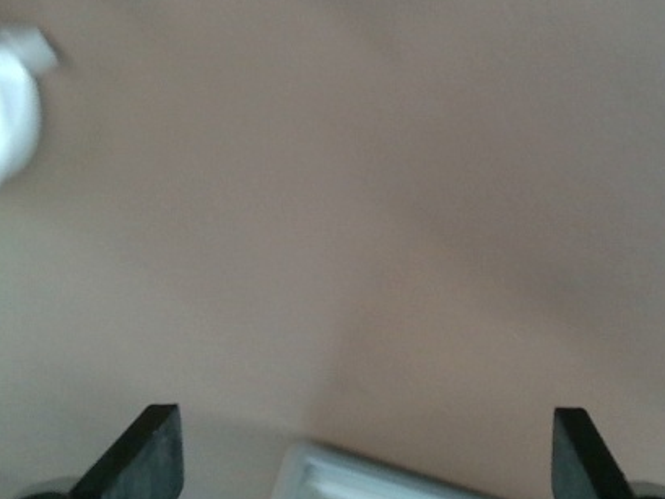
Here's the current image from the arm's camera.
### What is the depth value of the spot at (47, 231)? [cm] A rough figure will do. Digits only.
40

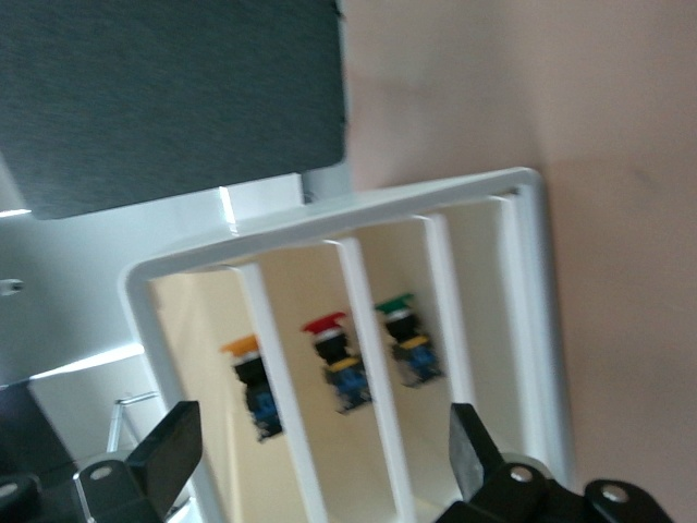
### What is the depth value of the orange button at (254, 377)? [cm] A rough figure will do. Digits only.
32

